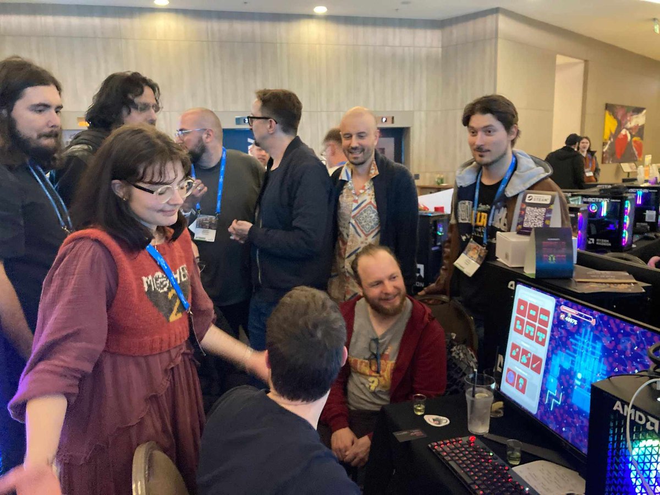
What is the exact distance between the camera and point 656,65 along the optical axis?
1120 cm

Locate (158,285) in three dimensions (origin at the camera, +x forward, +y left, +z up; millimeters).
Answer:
(1231, 445, -98)

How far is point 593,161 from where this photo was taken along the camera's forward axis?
8250 mm

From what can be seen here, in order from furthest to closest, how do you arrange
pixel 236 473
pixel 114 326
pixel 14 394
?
pixel 14 394 → pixel 114 326 → pixel 236 473

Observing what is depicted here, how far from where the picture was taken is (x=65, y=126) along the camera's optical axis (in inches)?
242

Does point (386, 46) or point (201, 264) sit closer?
point (201, 264)

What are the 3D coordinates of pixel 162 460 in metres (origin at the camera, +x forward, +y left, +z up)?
(1.02, 0.36, -0.46)

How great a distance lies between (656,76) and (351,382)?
13.0 meters

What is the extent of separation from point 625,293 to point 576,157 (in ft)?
19.1

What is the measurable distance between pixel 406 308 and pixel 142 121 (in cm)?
146

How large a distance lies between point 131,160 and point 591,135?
33.9ft

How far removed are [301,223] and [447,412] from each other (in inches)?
45.0

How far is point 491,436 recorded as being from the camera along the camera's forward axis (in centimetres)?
126

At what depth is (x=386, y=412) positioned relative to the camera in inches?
56.5

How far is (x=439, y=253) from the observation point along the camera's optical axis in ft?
12.6

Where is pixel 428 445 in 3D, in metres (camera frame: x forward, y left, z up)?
(1.23, -0.26, -0.51)

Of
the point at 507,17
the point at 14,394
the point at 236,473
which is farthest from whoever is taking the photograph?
the point at 507,17

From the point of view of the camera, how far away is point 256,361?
4.76 ft

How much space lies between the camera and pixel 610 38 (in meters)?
8.95

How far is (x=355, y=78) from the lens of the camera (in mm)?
7398

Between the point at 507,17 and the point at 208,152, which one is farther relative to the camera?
the point at 507,17

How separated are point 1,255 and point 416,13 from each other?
704cm
